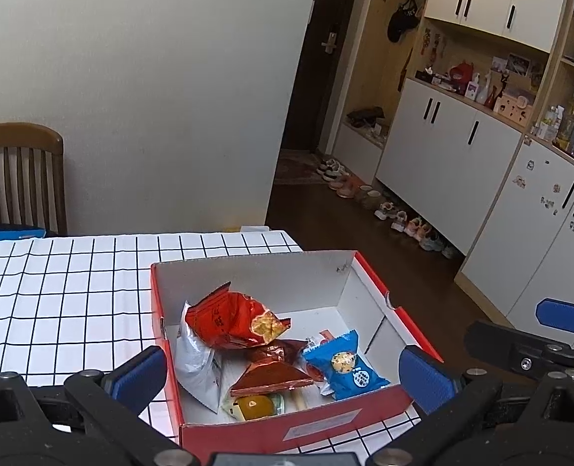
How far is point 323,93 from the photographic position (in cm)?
297.5

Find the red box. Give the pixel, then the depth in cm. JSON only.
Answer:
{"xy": [288, 431], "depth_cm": 30.3}

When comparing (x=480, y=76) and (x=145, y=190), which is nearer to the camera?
(x=145, y=190)

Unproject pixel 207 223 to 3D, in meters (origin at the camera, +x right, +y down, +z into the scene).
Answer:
(-0.309, -0.041, 1.424)

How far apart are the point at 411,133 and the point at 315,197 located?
801mm

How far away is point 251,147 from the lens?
1.32 metres

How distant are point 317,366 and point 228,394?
0.339 ft

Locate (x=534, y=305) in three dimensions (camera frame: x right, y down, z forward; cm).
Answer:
(123.4, 33.7, 152.4)

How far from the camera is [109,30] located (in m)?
0.90

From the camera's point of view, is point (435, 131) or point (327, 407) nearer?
point (327, 407)

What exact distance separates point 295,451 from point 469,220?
189.8cm

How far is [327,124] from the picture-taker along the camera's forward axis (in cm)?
307.9

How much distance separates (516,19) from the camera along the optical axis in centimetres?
144.0

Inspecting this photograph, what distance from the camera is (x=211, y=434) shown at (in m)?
0.26

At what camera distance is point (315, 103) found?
3.00m

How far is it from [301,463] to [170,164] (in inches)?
49.99

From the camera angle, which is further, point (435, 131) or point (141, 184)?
point (435, 131)

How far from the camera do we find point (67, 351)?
0.38m
